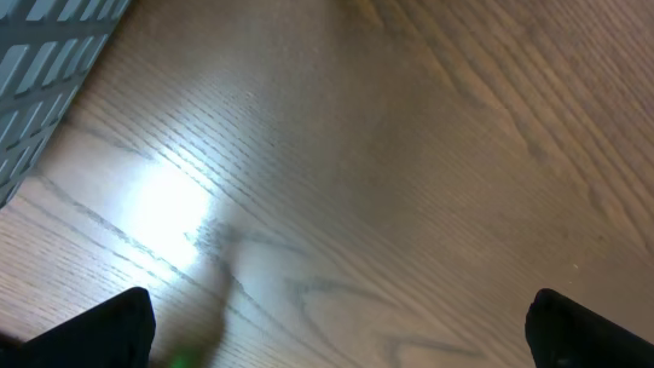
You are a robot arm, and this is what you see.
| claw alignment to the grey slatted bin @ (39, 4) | left: 11.4 cm; up: 6.5 cm |
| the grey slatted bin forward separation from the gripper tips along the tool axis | 9.0 cm |
